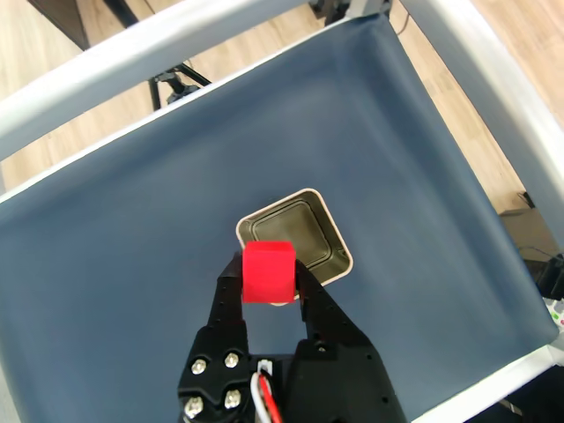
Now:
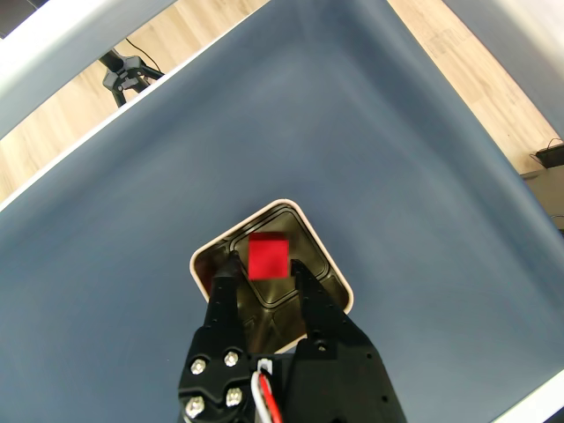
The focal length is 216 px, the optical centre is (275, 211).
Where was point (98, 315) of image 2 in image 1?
[132, 258]
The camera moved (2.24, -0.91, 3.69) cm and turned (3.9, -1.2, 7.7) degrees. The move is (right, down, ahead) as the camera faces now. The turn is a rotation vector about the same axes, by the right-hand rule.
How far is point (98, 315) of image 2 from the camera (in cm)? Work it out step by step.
In image 1: (132, 258)
Lens distortion: small
With the camera's turn undone = (132, 258) rotated by (-3.9, 1.2, -7.7) degrees = (144, 292)
Disparity in x = 144 − 98 = 46 px
Pixels from centre = 144 − 275 = -131 px
Depth = (focal length × move right − pixels from centre × move ahead) ÷ disparity = (216 × 2.24 − (-131) × 3.69) ÷ 46 = (483.84 − (-483.39)) ÷ 46 = 967.23 ÷ 46 = 21.0 cm
